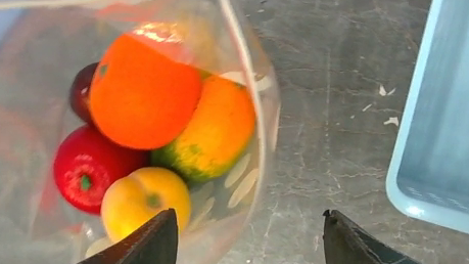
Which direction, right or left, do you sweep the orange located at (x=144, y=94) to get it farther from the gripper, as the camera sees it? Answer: Left.
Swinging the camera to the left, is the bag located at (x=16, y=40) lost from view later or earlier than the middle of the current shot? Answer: Later.
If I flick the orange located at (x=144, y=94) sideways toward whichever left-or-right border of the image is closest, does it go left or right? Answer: Left.
